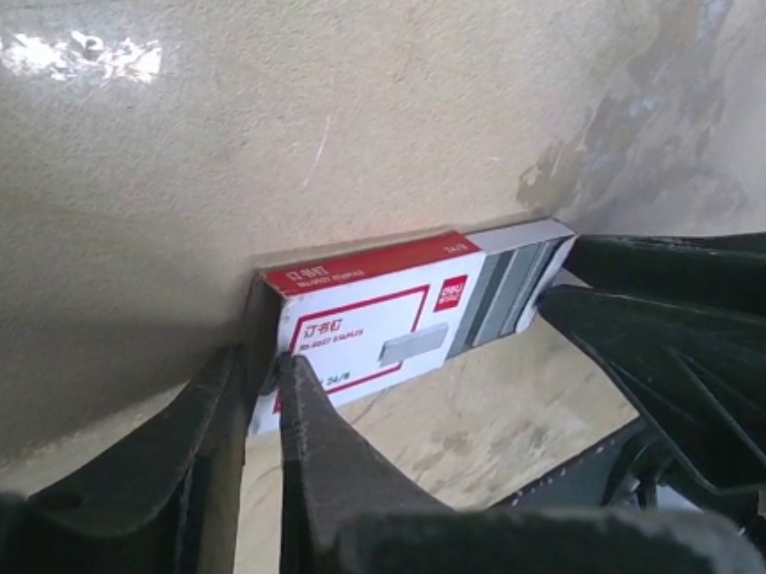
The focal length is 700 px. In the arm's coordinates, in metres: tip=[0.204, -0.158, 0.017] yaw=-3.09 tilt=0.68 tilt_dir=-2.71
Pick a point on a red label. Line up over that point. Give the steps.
Red label: at (454, 287)
Spot straight below the gripper: (262, 363)
Gap right in the picture ~ 0.057 m
Gap up in the picture ~ -0.004 m
Picture right, in the arm's axes = (cos(yaw), sin(yaw)) = (cos(-3.09), sin(-3.09)) = (-0.999, -0.052)
Picture up, in the arm's axes = (-sin(yaw), cos(yaw)) = (0.052, -0.999)
Move = gap right * picture right + gap up * picture up = 0.057 * (-0.999, -0.052) + (-0.004) * (0.052, -0.999) = (-0.057, 0.001) m
Goal = tip + move = (0.204, -0.158) + (-0.057, 0.001) = (0.147, -0.157) m
Length of the move = sqrt((-0.057)**2 + 0.001**2) = 0.057 m
Lined up to begin with (within 0.02 m)? 0.057 >= 0.02, so no
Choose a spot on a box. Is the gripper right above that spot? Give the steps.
Box: at (370, 315)
Spot straight below the gripper: (262, 363)
Gap right in the picture ~ 0.028 m
Gap up in the picture ~ 0.002 m
Picture right, in the arm's axes = (cos(yaw), sin(yaw)) = (cos(-3.09), sin(-3.09)) = (-0.999, -0.052)
Picture up, in the arm's axes = (-sin(yaw), cos(yaw)) = (0.052, -0.999)
Move = gap right * picture right + gap up * picture up = 0.028 * (-0.999, -0.052) + 0.002 * (0.052, -0.999) = (-0.028, -0.003) m
Goal = tip + move = (0.204, -0.158) + (-0.028, -0.003) = (0.176, -0.161) m
Length of the move = sqrt((-0.028)**2 + (-0.003)**2) = 0.028 m
Lined up (within 0.02 m)? 0.028 >= 0.02, so no
